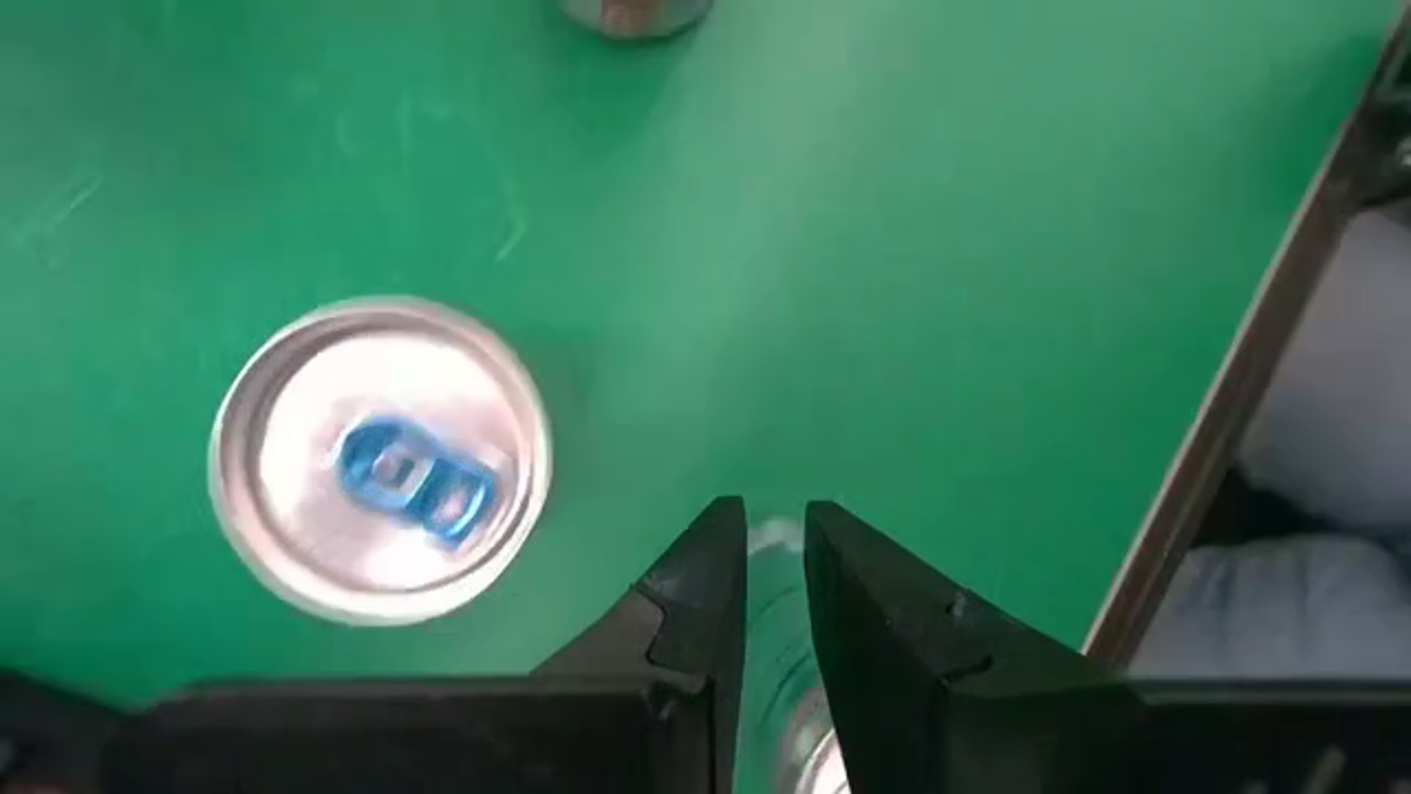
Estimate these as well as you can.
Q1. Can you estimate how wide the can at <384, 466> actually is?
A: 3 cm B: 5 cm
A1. B

